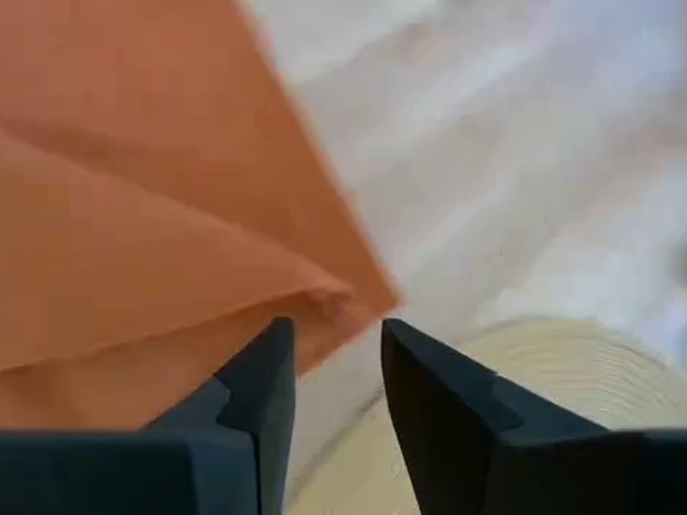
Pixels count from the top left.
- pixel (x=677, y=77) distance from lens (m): 0.302
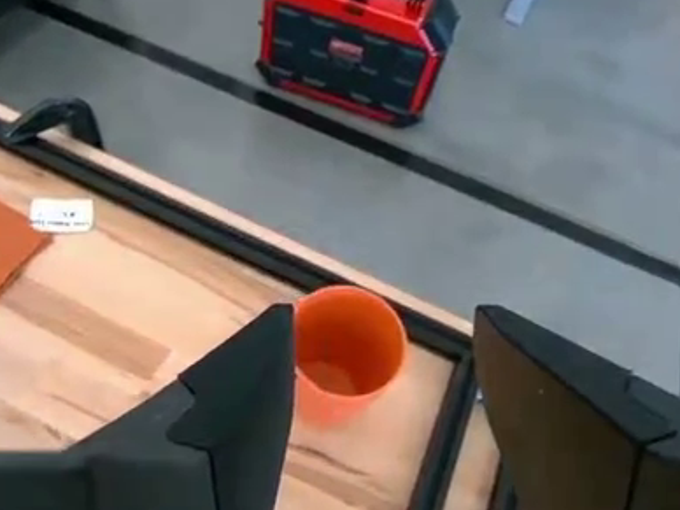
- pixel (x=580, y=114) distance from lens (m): 2.008
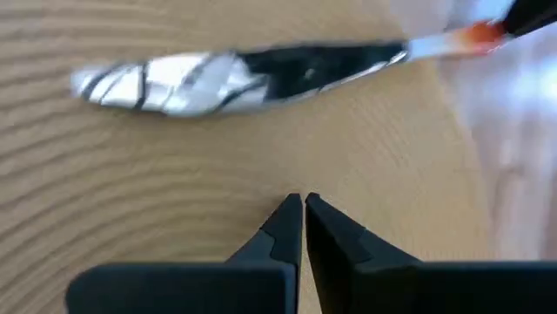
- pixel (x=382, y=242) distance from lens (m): 0.068
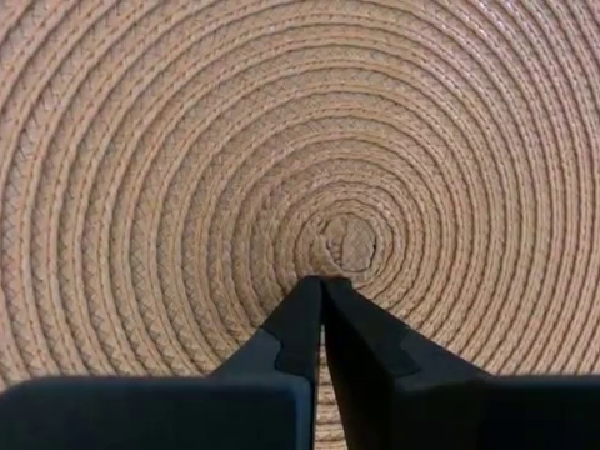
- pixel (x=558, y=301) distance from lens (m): 0.131
